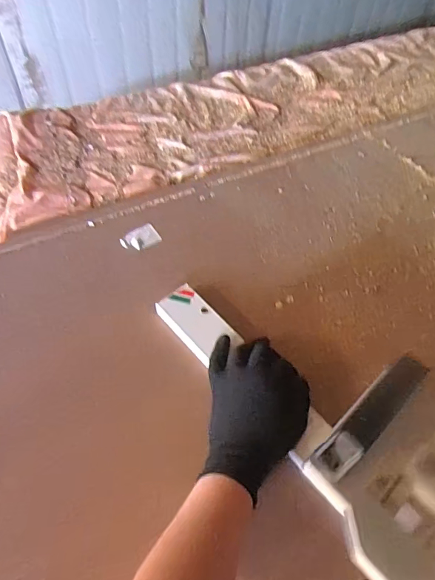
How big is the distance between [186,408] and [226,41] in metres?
1.407

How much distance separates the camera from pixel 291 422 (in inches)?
16.90

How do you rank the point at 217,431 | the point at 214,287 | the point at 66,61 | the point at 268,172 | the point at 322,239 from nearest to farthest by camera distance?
the point at 217,431
the point at 214,287
the point at 322,239
the point at 268,172
the point at 66,61

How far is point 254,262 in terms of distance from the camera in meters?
0.582

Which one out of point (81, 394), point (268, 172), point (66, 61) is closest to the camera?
point (81, 394)

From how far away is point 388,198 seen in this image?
66.9 cm

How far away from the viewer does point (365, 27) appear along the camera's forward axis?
5.886 ft

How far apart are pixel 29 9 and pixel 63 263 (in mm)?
984

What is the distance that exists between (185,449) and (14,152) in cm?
56.5

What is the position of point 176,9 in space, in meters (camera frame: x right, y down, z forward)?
(-0.131, -0.898, 1.346)

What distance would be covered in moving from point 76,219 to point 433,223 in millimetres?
543

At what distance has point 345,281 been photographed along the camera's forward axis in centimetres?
57.3

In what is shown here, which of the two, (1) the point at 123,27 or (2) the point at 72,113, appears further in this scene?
(1) the point at 123,27

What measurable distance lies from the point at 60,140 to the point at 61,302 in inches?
15.24

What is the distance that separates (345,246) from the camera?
0.608m

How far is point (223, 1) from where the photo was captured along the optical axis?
139.7 cm

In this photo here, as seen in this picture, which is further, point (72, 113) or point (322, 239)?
point (72, 113)

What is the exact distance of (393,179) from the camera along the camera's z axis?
695mm

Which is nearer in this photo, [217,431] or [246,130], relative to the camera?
[217,431]

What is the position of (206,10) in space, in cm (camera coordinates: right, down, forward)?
(-3.8, -92.1, 138.8)

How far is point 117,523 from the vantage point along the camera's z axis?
17.65 inches

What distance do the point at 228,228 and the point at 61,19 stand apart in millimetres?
989

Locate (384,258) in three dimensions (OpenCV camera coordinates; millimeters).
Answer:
(238, -45, 600)
